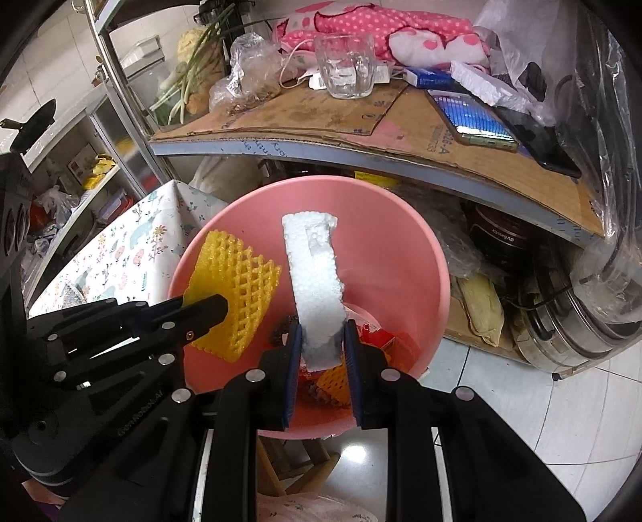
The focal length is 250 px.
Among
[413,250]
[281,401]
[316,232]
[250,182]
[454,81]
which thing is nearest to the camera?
[281,401]

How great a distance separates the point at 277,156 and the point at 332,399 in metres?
0.33

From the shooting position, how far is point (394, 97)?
269 mm

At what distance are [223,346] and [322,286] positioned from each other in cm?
7.8

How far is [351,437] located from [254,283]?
530 millimetres

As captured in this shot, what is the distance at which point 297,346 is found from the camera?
4.13 inches

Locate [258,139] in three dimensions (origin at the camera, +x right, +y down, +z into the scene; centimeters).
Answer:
(-8.2, -16.3, 28.4)

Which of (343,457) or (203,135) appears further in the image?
(343,457)

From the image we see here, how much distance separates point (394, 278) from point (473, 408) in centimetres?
19.8

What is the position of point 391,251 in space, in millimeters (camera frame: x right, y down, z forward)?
(66, -12, 229)

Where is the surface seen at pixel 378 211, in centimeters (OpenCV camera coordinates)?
(5.1, -4.8, 21.5)

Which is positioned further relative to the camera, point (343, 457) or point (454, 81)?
point (343, 457)

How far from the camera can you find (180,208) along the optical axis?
290mm

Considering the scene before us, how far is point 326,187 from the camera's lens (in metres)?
0.23

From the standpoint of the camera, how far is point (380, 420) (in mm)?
66

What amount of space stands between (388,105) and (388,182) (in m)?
0.29

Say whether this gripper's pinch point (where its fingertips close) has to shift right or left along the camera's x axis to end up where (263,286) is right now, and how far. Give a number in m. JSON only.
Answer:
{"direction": "left", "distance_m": 0.040}

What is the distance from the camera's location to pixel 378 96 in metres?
0.27

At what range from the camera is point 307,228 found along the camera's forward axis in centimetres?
15.4

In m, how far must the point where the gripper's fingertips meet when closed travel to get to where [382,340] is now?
0.20

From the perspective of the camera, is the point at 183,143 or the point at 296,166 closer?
the point at 183,143

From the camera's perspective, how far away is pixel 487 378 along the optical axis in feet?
1.59

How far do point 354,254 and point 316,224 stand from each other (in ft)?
0.43

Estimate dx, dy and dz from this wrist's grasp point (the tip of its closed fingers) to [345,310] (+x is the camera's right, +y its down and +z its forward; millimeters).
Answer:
(11, -13, -3)

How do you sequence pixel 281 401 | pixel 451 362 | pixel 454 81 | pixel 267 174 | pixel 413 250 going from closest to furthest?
1. pixel 281 401
2. pixel 413 250
3. pixel 454 81
4. pixel 451 362
5. pixel 267 174

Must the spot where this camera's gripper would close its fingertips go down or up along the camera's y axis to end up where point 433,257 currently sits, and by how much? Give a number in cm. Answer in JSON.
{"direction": "up", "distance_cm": 4.2}

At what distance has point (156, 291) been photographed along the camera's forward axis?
19.6 cm
